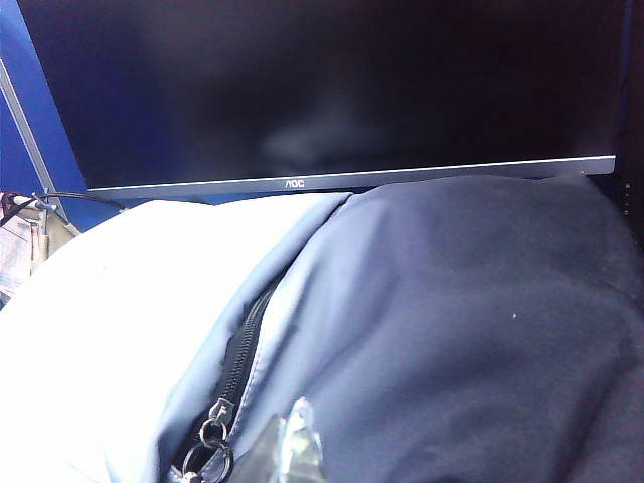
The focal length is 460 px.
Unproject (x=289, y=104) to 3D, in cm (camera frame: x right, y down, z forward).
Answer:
(-4.1, -14.6, 49.2)

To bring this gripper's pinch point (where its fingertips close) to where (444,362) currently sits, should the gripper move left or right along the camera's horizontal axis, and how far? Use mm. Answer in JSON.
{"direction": "right", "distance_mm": 58}

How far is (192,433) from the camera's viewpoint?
22.5 centimetres

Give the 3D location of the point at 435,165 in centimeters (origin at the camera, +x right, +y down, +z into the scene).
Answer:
(11.1, -7.7, 47.3)

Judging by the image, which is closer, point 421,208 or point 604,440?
point 604,440

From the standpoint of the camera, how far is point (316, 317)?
25.6 centimetres

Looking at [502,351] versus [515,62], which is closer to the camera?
[502,351]

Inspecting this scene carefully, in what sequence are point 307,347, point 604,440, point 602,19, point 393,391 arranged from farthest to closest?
point 602,19 > point 307,347 > point 393,391 > point 604,440

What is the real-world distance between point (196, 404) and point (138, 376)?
4.7 cm

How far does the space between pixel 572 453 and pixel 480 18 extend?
0.368m

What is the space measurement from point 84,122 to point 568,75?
55.5 cm

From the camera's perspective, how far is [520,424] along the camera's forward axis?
170 mm

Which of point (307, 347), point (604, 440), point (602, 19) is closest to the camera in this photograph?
point (604, 440)

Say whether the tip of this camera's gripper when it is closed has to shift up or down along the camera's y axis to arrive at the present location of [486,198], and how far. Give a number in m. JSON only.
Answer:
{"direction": "up", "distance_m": 0.063}

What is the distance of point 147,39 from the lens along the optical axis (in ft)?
1.669

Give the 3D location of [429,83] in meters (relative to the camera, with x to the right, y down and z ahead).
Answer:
(0.097, -0.150, 0.439)

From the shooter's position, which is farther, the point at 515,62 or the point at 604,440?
the point at 515,62

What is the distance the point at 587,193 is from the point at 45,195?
61.4cm

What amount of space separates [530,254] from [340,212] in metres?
0.120

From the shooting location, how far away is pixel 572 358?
176mm

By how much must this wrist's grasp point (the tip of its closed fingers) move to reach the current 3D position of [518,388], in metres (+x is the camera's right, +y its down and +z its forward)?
(0.082, 0.020, 0.081)

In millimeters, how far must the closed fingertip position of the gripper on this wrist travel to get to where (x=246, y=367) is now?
148

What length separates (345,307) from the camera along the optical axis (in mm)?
251

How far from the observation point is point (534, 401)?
0.172 meters

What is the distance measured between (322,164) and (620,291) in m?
0.359

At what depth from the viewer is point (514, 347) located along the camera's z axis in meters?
0.187

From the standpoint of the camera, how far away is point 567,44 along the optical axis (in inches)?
15.52
